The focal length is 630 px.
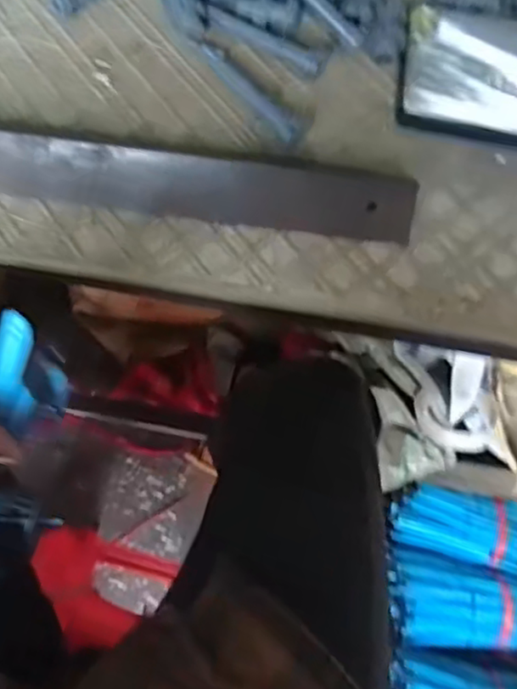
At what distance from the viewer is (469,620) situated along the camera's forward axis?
0.986 metres

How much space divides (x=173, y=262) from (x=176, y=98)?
0.112 m

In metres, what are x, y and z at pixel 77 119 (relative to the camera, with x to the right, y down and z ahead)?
(-0.111, -0.139, 0.362)

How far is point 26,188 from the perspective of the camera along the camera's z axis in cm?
33.6

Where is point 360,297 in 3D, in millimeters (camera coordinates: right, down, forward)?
(54, -28, 358)

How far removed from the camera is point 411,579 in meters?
0.986

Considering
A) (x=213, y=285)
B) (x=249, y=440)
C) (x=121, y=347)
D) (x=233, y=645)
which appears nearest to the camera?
(x=213, y=285)

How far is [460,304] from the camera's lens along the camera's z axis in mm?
368

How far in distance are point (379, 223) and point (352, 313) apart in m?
0.053

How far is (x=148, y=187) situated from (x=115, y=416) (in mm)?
735

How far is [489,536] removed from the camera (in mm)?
1018

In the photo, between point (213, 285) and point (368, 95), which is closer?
point (213, 285)

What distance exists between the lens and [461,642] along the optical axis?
975 mm

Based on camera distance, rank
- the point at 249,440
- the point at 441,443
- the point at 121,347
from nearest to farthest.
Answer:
the point at 249,440 < the point at 441,443 < the point at 121,347

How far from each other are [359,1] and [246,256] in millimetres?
188

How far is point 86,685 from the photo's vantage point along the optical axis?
382 mm

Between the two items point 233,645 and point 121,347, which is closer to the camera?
point 233,645

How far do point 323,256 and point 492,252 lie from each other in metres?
0.099

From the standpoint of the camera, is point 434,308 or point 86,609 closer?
point 434,308

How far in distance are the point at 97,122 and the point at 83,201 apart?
0.059m

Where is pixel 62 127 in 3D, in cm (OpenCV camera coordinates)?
(-12.0, -13.4, 36.1)

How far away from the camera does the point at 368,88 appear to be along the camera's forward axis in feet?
1.301

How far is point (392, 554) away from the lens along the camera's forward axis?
0.990 metres
